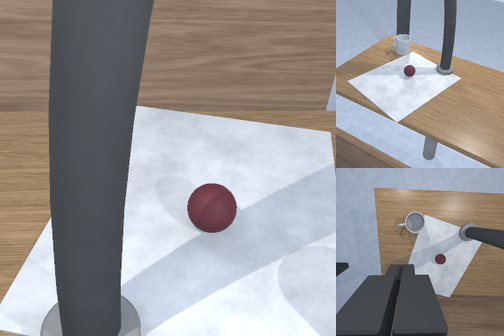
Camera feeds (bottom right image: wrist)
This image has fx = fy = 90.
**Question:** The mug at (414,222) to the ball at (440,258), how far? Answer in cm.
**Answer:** about 22.4 cm

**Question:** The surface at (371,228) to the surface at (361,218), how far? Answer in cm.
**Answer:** about 15.8 cm

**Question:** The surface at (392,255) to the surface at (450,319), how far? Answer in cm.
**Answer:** about 66.5 cm

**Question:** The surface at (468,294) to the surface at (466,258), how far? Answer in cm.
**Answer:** about 26.7 cm

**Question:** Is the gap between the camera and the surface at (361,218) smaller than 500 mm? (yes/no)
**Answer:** no

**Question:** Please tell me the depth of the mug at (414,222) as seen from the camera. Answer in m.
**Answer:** about 0.459 m

